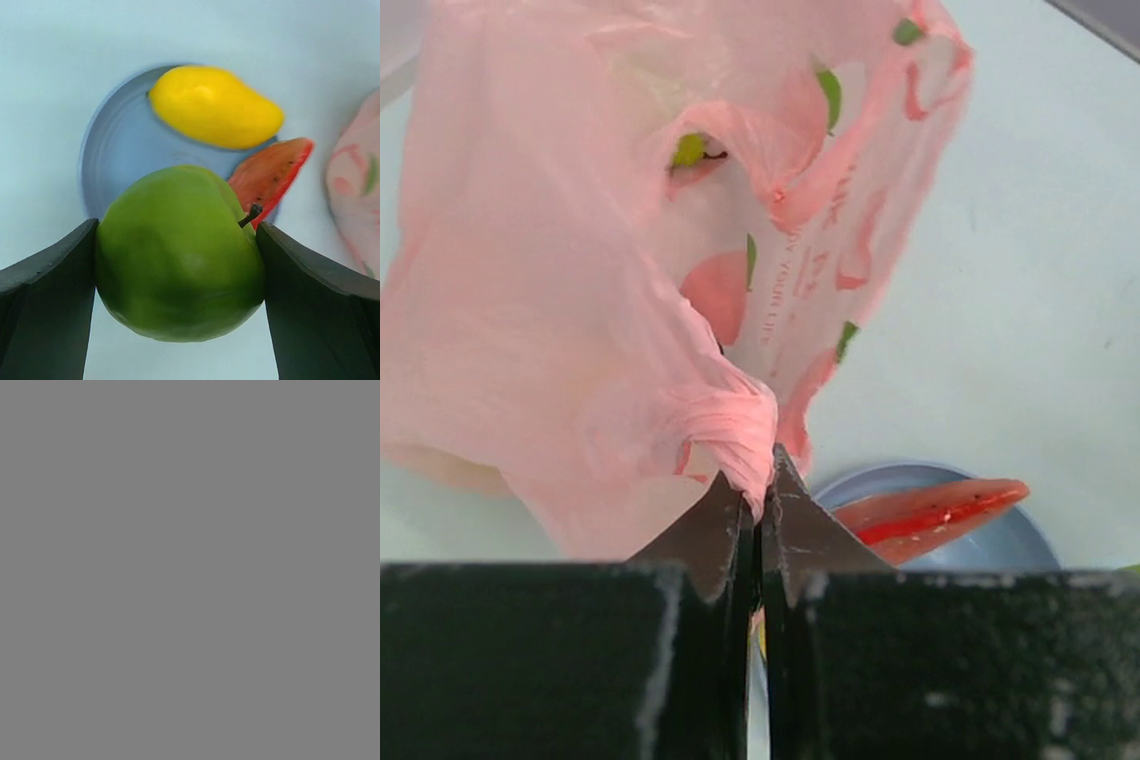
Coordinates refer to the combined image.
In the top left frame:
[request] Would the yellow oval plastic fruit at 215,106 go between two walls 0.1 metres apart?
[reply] Yes
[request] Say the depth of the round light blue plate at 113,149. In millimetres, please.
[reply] 269 millimetres
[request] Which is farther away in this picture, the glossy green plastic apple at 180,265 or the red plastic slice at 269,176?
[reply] The red plastic slice
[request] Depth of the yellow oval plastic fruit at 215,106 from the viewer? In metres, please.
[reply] 0.249 metres
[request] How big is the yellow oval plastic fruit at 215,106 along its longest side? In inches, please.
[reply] 4.1 inches
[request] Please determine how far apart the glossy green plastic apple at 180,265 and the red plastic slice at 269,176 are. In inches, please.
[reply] 7.2 inches
